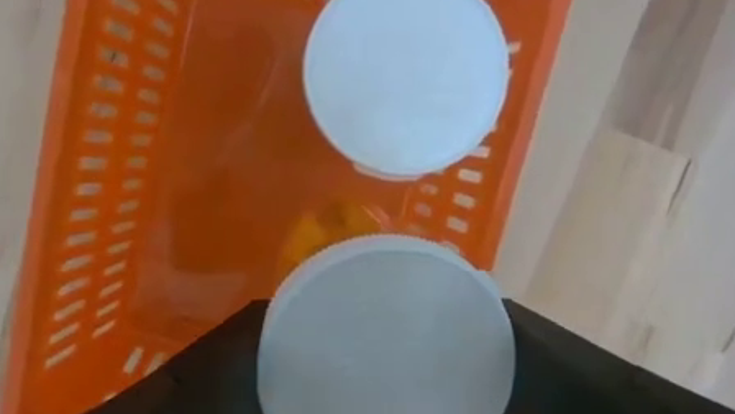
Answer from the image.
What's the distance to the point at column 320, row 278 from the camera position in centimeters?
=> 8.6 cm
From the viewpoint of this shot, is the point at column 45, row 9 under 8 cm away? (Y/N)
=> N
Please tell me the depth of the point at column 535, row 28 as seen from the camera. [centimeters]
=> 13.8 cm
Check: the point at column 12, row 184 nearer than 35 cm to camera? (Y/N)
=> Y
